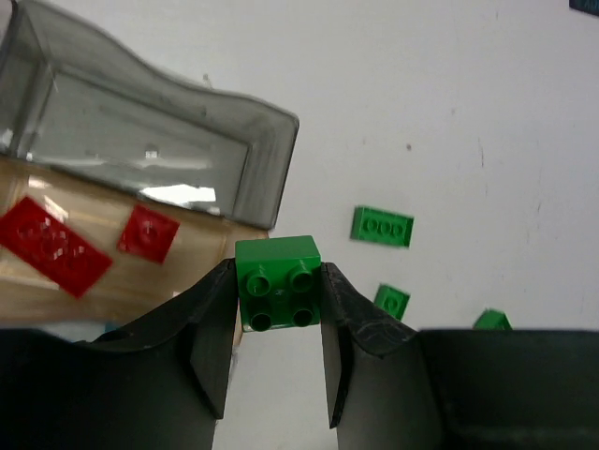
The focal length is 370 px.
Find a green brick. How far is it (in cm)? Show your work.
Position in the image: (279, 267)
Edges: (276, 238), (283, 327)
Apparent size = √((283 − 276)² + (327 − 238)²) = 89 px
True size ≈ 3.5 cm
Distance = focal length × true size / apparent size = 370 × 3.5 / 89 = 14.6 cm
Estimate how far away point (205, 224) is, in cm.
28.7
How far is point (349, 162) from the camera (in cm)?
34.1
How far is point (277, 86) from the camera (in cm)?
30.5
